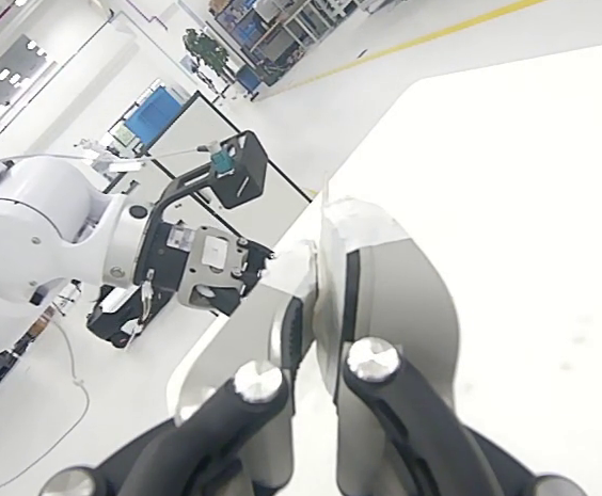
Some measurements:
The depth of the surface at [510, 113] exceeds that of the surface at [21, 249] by 12.8 cm.
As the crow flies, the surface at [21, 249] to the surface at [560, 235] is 38.6 cm.
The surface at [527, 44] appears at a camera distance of 241.2 cm.
